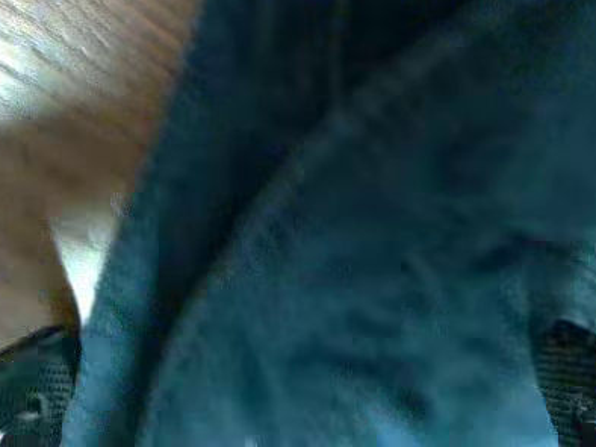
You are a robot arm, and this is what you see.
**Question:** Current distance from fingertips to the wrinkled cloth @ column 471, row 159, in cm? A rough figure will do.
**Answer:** 6 cm.

